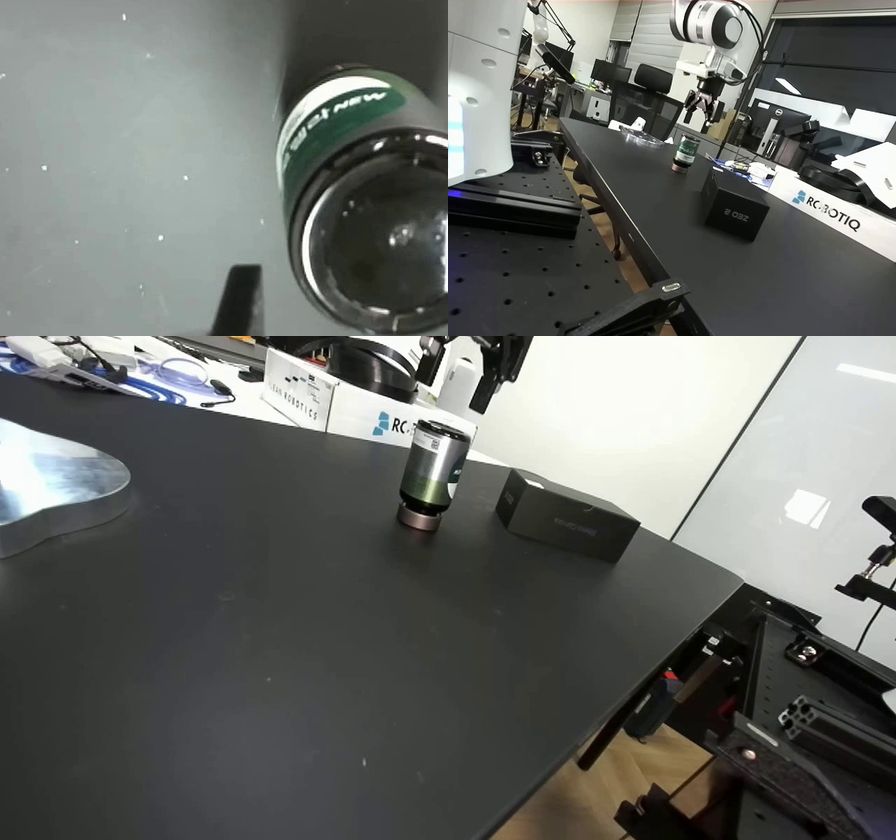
Q1. Say the depth of the point at (x=7, y=287). Report lengths in centimetres.
A1. about 32.5 centimetres

Q2. Tell me which of the table located at (x=48, y=297) and the bottle located at (x=391, y=203) is more distant from the lens.
A2. the table

Q3. what depth is the point at (x=285, y=291) at
Report lengths in centimetres.
A3. about 32.1 centimetres

Q4. What's the extra depth of the point at (x=27, y=223) beyond the point at (x=329, y=170) in centimetres?
A4. about 13.7 centimetres

Q5. Camera-to-point at (x=79, y=247) range in centimetres?
A5. about 31.8 centimetres

